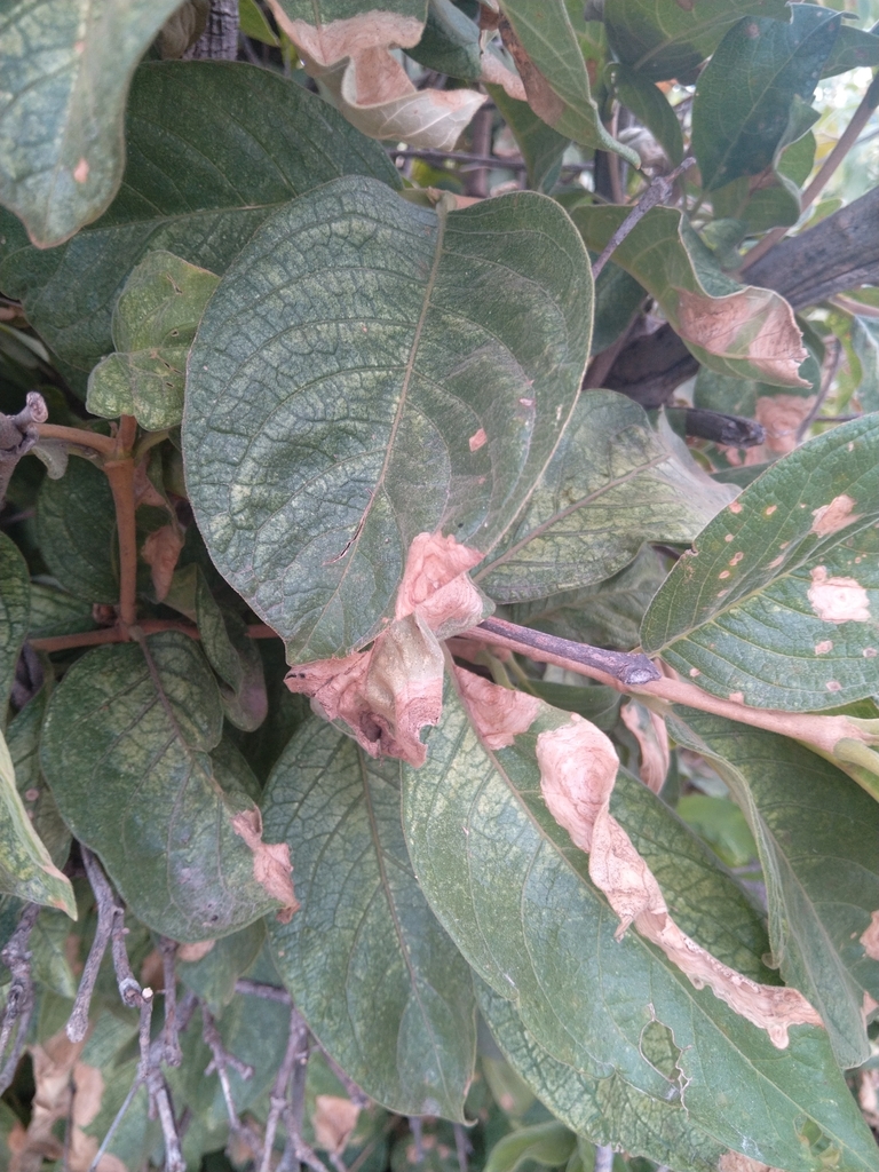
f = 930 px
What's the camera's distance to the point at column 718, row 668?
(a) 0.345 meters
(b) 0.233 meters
b
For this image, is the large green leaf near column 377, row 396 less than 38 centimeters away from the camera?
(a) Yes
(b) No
a
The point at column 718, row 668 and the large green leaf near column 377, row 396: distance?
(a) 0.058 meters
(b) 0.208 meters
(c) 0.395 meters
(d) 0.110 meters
d
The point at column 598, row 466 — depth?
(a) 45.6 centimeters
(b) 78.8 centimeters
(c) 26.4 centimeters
c
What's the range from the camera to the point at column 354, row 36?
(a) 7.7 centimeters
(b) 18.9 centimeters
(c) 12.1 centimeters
b
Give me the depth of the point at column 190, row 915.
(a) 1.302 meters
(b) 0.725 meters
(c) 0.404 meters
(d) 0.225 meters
d
